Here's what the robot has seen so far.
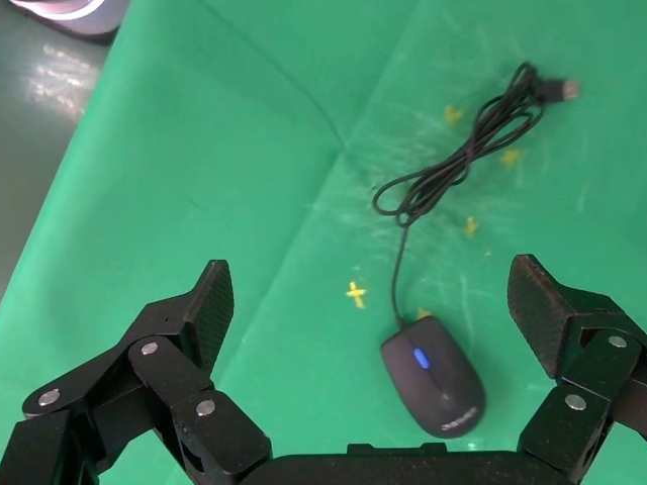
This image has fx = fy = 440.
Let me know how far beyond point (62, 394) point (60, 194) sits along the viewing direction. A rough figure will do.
0.20 meters
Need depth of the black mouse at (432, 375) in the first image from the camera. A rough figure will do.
0.33 meters
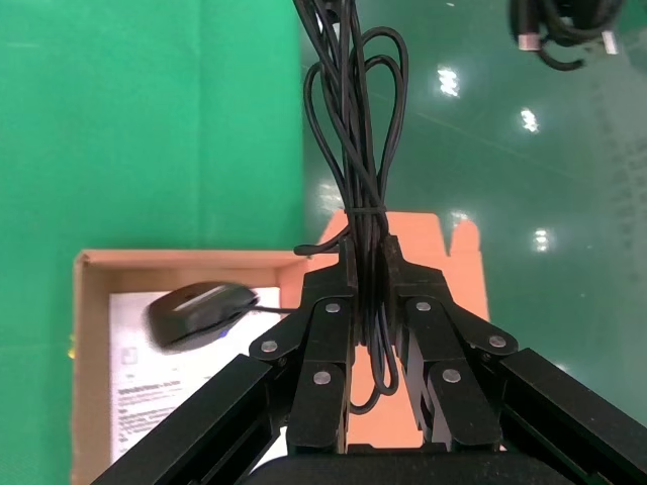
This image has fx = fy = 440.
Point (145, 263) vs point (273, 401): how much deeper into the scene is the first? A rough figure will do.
0.24 meters
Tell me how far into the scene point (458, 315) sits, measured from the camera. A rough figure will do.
0.11 meters
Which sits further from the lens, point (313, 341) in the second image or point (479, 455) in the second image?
Point (313, 341) in the second image
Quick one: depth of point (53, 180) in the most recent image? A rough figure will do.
0.34 meters
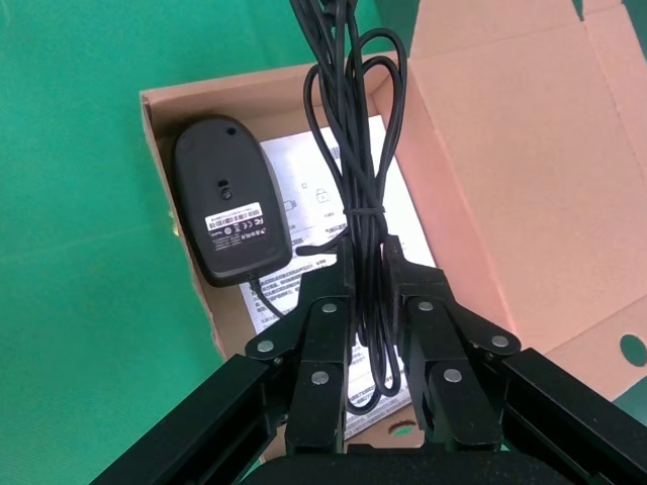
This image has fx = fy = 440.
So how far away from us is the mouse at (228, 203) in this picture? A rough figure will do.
0.26 meters
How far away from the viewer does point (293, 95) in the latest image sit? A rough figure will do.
0.30 meters
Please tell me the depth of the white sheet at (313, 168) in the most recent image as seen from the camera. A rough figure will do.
0.32 meters
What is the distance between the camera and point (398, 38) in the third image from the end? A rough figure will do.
0.29 meters
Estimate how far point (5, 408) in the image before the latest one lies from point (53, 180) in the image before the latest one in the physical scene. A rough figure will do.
0.16 meters
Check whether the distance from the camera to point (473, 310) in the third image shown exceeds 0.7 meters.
No
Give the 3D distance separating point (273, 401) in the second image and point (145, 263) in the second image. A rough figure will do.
0.27 meters
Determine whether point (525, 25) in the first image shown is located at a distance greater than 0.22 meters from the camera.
Yes
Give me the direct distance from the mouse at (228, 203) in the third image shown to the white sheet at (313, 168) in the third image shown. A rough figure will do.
0.09 meters
